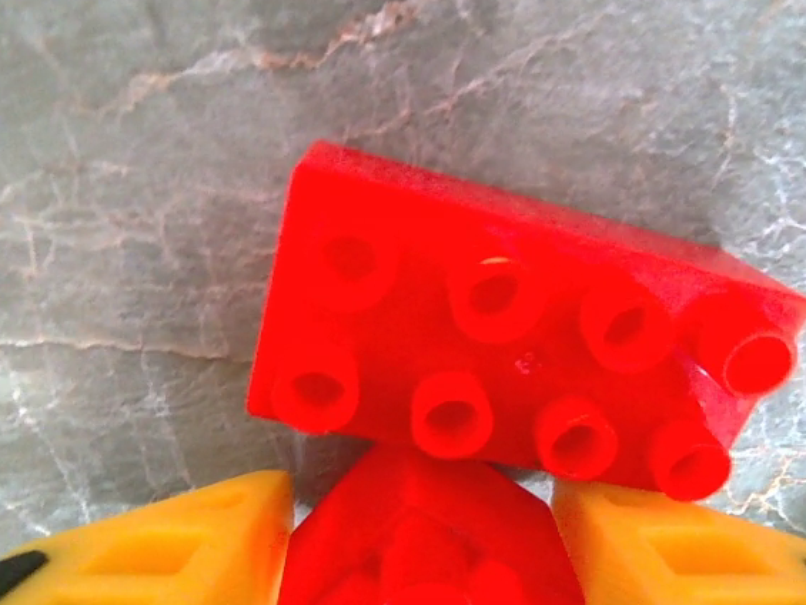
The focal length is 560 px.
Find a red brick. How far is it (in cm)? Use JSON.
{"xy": [421, 551], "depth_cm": 6.6}
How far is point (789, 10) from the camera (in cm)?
7.2
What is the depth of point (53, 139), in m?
0.072
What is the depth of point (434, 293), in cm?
6.2
